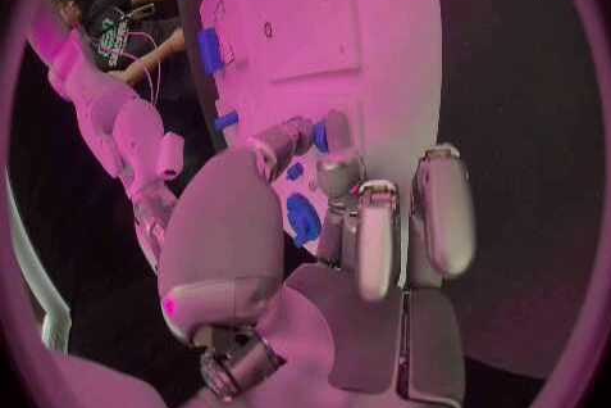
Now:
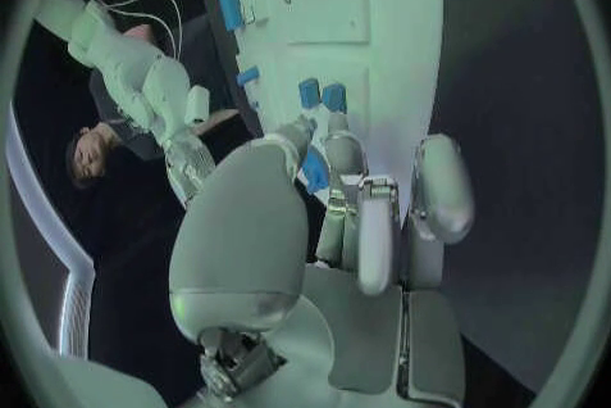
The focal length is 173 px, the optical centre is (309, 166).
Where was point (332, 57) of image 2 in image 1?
[319, 90]
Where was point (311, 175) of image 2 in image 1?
[299, 225]
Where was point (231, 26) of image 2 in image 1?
[210, 69]
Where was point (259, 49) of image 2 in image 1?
[239, 91]
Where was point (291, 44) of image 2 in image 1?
[273, 82]
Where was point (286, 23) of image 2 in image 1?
[267, 59]
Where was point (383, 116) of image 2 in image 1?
[380, 149]
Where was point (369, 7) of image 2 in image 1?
[359, 29]
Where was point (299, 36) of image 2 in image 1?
[281, 72]
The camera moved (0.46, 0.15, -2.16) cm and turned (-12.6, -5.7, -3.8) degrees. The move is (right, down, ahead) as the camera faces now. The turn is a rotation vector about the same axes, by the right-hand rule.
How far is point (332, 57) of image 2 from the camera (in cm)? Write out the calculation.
In image 1: (319, 90)
Lens distortion: too large to triangulate
Depth by eye ≈ 14.2 cm
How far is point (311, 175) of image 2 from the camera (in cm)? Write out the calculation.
In image 1: (299, 225)
Lens distortion: too large to triangulate
Depth by eye ≈ 25.0 cm
